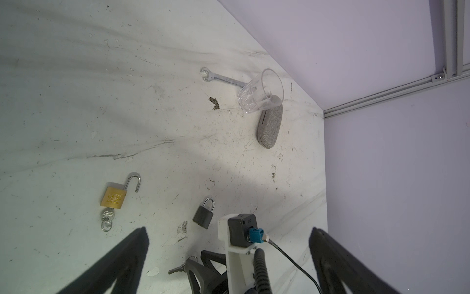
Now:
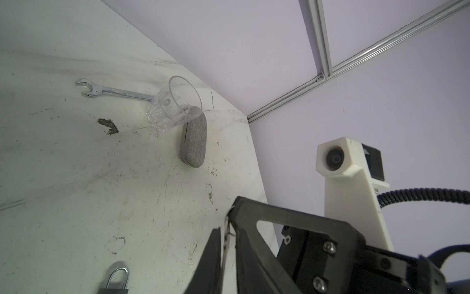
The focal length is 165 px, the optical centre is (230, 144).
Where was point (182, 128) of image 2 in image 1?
[261, 113]
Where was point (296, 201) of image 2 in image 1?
[361, 212]
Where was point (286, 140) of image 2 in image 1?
[366, 144]
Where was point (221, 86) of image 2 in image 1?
[303, 77]
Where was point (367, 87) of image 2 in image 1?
out of view
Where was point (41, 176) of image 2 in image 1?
[180, 129]
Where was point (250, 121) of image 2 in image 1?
[327, 116]
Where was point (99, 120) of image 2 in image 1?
[209, 98]
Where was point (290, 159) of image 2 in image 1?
[366, 166]
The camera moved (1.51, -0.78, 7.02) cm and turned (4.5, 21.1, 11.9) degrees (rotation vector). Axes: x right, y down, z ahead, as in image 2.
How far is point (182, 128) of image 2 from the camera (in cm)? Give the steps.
In image 1: (261, 113)
Lens distortion: small
Corrected for the turn = (261, 113) rotated by (-4.5, -21.1, -11.9) degrees = (194, 127)
Parallax in x = 194 - 182 = 12 px
Pixels from centre = 194 - 230 = -36 px
Depth = (focal length * move right - pixels from centre * move ahead) / parallax = (165 * 1.51 - (-36) * 7.02) / 12 = (249.15 - (-252.72)) / 12 = 501.87 / 12 = 41.8 cm
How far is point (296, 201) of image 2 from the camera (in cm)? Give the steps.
In image 1: (361, 212)
Lens distortion: small, but non-square pixels can throw off triangulation
Depth ~ 67.7 cm
